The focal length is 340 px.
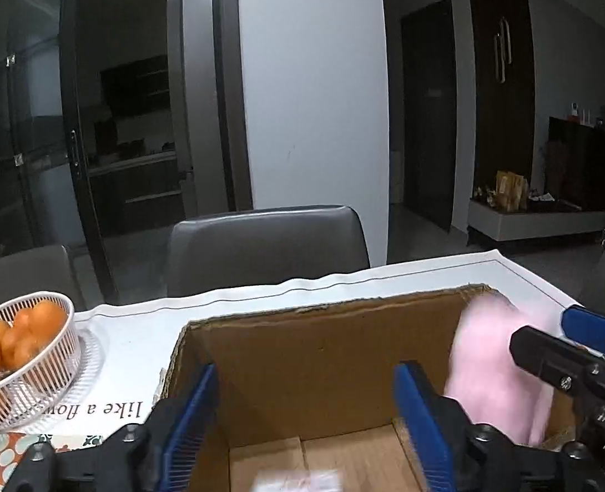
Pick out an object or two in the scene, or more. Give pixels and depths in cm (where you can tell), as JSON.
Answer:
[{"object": "toy", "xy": [493, 373]}, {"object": "open cardboard box", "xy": [311, 334], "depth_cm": 23.4}]

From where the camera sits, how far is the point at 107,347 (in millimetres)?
431

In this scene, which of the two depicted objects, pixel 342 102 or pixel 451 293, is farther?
pixel 342 102

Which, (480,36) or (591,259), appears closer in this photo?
(480,36)

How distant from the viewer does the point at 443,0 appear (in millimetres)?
2166

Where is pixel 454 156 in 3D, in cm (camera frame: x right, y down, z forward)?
(126.4, -77.4, 260.7)

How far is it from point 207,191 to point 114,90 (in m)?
2.24

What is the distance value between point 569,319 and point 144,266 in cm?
264.4

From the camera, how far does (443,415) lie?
0.08 meters

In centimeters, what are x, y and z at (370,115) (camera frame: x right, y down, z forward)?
(27.6, -54.0, 132.2)

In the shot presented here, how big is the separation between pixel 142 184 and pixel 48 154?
73.03 inches

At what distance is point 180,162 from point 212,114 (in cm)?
29.9

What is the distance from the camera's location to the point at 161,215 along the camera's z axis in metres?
3.10

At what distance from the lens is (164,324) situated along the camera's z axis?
19.12 inches

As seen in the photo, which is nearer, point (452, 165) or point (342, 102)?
point (342, 102)

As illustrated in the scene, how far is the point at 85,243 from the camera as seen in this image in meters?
1.38

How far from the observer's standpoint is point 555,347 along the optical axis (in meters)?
0.10

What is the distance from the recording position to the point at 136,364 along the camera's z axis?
396mm
